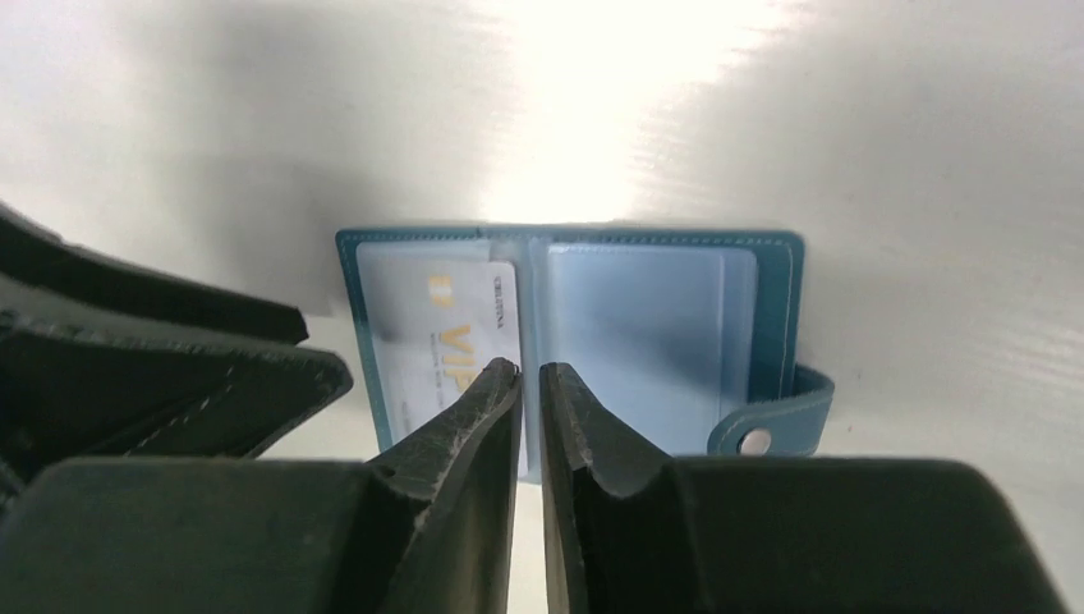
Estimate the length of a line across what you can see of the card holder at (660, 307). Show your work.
Physical span ≈ 16.0 cm
Edges: (358, 336), (794, 342)
Span in pixels = √((794 - 358)² + (342 - 336)²) = 436 px
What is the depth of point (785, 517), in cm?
3.2
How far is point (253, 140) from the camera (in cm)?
21.4
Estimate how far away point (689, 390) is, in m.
0.179
